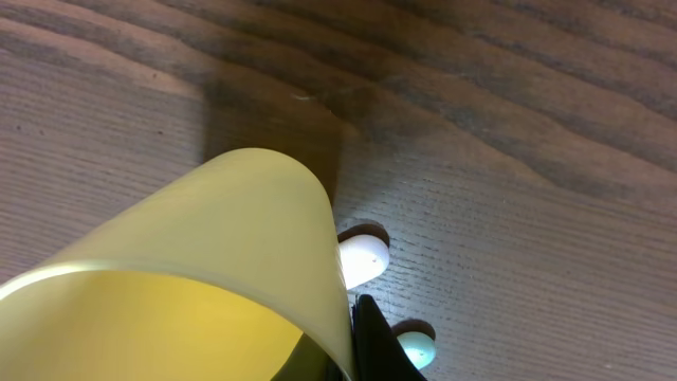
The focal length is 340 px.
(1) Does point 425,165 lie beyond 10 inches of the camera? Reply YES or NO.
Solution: NO
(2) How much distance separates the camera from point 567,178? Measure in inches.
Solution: 5 inches
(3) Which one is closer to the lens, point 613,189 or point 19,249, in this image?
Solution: point 613,189
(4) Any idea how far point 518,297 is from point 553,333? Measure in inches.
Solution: 1 inch
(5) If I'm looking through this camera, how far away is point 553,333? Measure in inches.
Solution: 6 inches
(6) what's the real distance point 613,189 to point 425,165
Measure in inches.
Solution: 3 inches
